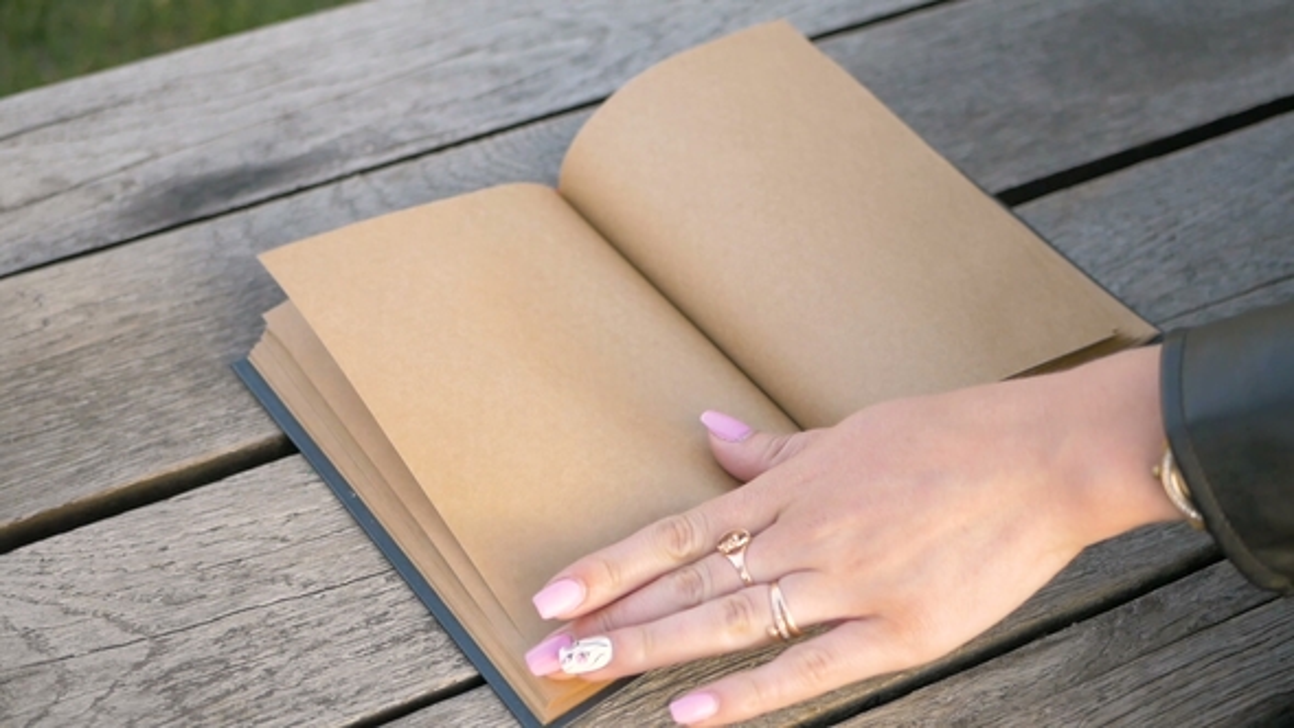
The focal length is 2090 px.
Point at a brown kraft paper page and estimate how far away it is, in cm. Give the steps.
Location: (819, 231)
Endpoints: (595, 117), (1143, 332)
Apparent size = sqrt((1143 - 595)**2 + (332 - 117)**2) = 589 px
Actual size ~ 19.5 cm
Distance = focal length * actual size / apparent size = 2090 * 19.5 / 589 = 69.2 cm
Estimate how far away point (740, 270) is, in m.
0.683
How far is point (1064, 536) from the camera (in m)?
0.587
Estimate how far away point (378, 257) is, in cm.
67.5
